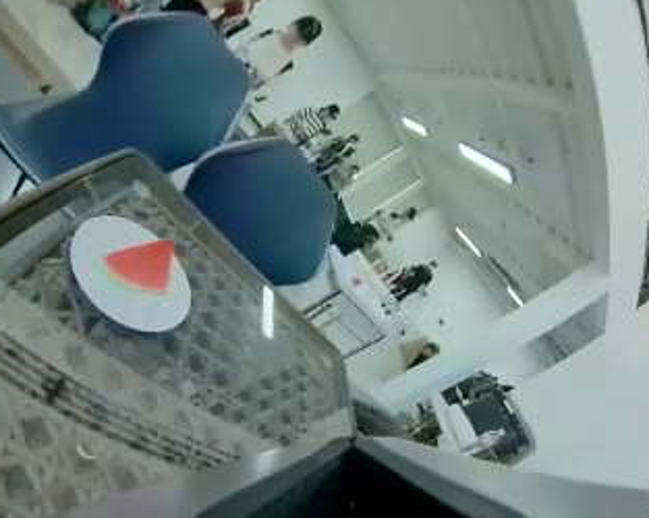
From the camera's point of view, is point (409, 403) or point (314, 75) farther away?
point (314, 75)
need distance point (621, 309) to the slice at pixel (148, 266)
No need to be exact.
about 374 cm
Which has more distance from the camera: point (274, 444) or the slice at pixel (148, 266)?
point (274, 444)
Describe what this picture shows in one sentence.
A tilted view of a glass-topped table holding a slice of watermelon on a white plate, with blue chairs beside it and several people in a bright white room behind.
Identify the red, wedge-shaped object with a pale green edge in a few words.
A slice of watermelon
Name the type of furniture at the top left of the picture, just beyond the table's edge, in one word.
Chair
